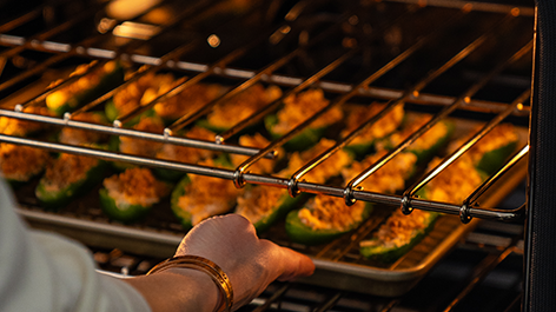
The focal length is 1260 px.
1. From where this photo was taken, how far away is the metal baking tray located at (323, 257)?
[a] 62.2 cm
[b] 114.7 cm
[b] 114.7 cm
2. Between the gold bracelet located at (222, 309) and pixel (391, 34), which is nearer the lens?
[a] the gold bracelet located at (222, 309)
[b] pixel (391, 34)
[a] the gold bracelet located at (222, 309)
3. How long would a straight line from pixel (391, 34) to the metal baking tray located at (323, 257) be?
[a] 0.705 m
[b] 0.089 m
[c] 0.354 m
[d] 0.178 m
[c] 0.354 m
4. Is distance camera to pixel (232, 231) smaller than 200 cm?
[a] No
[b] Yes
[b] Yes
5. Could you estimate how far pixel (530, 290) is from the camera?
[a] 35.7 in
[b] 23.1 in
[a] 35.7 in
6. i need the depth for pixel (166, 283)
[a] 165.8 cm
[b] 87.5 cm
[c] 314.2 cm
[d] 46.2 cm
[b] 87.5 cm
